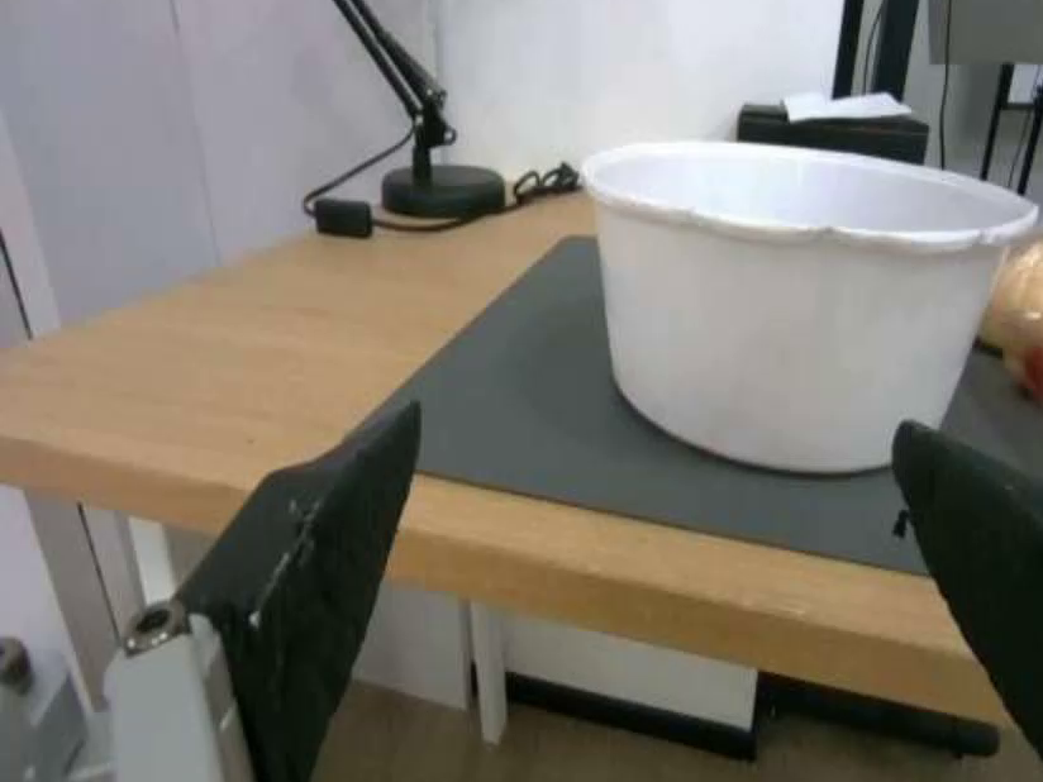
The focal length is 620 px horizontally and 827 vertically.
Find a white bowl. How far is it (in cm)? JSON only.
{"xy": [795, 295], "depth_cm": 25.7}
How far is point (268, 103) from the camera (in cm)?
96.0
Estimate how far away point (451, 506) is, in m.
0.28
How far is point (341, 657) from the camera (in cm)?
9.5
